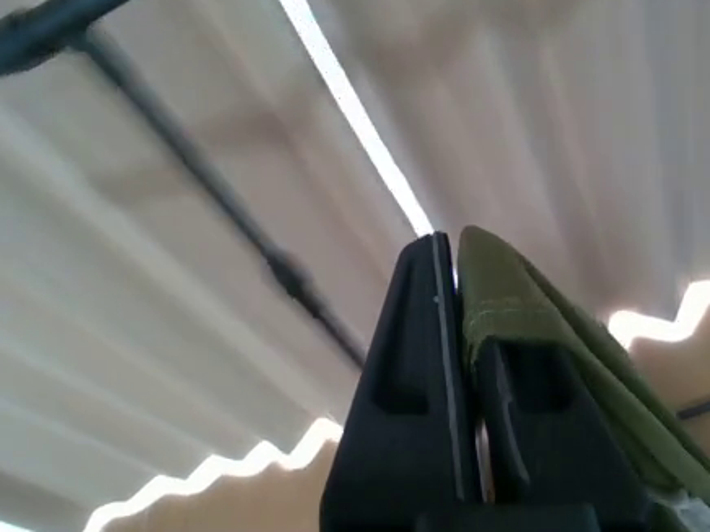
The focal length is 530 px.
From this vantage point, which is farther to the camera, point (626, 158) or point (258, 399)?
point (258, 399)

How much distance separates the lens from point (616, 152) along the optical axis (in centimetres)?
79.7

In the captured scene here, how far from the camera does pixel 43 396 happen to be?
1160 millimetres

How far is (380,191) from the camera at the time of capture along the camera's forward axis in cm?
79.2

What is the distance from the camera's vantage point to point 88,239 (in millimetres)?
860

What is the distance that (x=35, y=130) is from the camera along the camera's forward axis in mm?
713

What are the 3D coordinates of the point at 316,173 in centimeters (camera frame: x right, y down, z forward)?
(-5.4, -13.9, 80.8)

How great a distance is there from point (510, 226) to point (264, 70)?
475 millimetres

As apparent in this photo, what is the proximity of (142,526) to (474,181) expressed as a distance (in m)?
1.386

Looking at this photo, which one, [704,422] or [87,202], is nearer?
[87,202]

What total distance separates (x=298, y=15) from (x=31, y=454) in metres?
1.249

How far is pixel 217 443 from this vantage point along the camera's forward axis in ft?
4.426

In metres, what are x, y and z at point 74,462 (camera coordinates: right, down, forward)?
(-0.690, 0.490, 1.385)

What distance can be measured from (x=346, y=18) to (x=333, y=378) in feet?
2.540

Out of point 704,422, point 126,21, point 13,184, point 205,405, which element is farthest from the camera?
point 205,405

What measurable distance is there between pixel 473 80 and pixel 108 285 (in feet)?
2.221

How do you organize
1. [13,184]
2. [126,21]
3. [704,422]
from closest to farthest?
[126,21], [13,184], [704,422]

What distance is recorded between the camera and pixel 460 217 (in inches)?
34.43

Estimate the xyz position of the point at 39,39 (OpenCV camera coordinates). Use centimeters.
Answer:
(-19.8, -14.4, 36.2)

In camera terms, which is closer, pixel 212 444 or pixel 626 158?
pixel 626 158

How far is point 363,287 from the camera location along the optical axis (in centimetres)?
98.9

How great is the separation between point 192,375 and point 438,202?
648 mm

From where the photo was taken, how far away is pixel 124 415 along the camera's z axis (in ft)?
4.058
